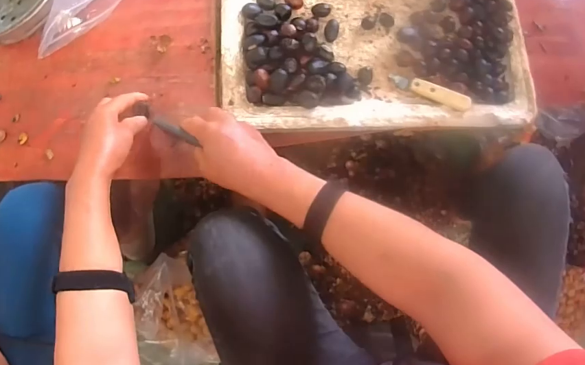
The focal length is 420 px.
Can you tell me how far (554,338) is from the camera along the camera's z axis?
25.3 centimetres

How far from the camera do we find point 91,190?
42.0 centimetres

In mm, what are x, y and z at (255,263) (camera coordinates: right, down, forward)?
(-37, 81, 418)

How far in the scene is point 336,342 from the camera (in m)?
0.490

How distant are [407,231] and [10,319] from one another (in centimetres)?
50.4

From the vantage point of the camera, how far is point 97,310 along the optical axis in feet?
1.166

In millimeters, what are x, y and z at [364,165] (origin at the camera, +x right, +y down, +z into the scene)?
(160, -36, 927)

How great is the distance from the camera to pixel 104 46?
54.9 centimetres

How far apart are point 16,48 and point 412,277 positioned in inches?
25.33

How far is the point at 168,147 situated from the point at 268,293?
244 mm

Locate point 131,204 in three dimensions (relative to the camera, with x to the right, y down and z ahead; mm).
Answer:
(-342, 51, 859)

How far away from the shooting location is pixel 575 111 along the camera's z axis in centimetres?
86.9

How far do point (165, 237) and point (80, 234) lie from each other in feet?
1.758

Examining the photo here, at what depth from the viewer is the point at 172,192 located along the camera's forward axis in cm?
90.5

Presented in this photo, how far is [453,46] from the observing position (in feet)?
1.755

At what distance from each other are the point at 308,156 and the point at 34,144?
58.9 centimetres

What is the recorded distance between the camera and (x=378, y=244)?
36.5cm
